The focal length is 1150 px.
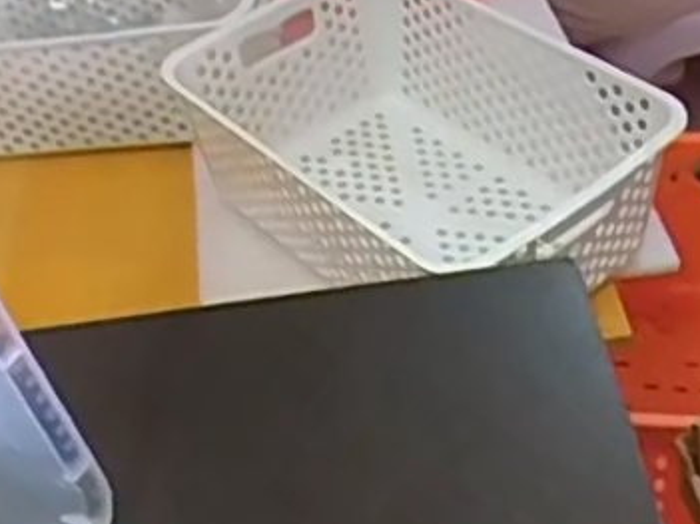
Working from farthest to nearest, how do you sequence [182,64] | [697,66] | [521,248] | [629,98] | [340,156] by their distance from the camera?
[697,66], [340,156], [182,64], [629,98], [521,248]

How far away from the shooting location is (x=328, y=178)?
85.0 cm

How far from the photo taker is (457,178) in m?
0.833

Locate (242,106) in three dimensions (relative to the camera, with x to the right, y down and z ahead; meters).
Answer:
(-0.080, -0.115, 0.849)

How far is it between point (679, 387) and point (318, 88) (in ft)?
2.171

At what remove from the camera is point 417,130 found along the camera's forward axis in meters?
0.879

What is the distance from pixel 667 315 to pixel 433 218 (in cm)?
68.7

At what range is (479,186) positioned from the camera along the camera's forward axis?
82.4 centimetres

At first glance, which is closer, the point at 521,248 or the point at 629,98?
the point at 521,248

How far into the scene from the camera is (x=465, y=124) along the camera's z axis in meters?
0.860

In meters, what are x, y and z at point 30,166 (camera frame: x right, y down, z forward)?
(-0.255, -0.076, 0.921)

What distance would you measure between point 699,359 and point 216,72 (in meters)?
0.795

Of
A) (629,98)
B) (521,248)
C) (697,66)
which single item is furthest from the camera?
(697,66)

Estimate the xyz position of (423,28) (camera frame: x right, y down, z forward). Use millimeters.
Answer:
(55, -174, 851)

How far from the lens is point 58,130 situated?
3.001 ft

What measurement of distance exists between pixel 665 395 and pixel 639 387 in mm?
38

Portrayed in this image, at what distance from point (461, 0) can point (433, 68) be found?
0.069 meters

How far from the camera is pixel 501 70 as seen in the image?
807 mm

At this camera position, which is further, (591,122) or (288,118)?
(288,118)

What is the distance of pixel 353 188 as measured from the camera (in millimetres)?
840

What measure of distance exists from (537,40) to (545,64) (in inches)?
0.68

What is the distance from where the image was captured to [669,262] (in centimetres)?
76.2

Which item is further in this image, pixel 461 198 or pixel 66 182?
pixel 66 182
